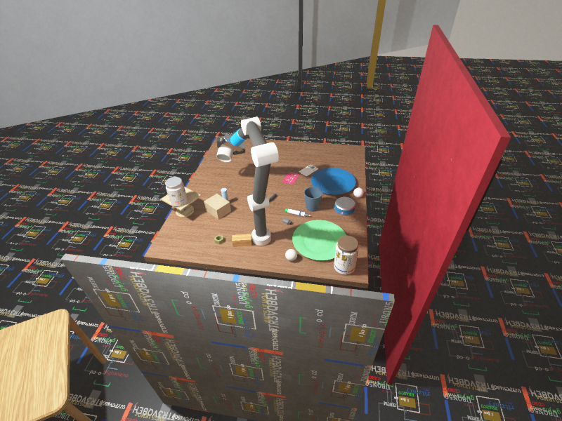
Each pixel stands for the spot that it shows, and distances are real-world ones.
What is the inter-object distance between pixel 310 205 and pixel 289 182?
0.228 m

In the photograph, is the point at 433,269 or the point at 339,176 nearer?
the point at 433,269

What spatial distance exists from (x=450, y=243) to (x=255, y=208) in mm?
613

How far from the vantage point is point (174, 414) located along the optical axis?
1.552 m

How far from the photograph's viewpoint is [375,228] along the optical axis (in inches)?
94.52

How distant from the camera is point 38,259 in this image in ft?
7.450

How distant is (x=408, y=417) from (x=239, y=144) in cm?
141.2

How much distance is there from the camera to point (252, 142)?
3.460ft

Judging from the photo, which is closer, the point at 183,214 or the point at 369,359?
the point at 369,359

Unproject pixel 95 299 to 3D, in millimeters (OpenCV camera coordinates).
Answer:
(-549, 263, 1002)

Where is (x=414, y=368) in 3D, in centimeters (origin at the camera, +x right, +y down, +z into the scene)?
(66.1, 78.2, 167.4)

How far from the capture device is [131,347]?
1202 millimetres

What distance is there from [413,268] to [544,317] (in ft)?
3.654

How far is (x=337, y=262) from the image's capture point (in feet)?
3.791

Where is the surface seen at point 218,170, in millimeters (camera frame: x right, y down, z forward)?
(-309, -195, 1668)

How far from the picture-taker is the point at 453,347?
1747mm

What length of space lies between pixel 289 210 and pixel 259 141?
0.474m

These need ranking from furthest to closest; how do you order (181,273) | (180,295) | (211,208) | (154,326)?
1. (211,208)
2. (154,326)
3. (180,295)
4. (181,273)

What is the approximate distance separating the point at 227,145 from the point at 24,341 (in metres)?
1.122

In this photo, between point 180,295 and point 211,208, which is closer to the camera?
point 180,295

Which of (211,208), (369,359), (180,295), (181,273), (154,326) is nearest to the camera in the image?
(181,273)

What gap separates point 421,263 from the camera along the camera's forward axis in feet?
4.078

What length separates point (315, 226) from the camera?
134.8 centimetres
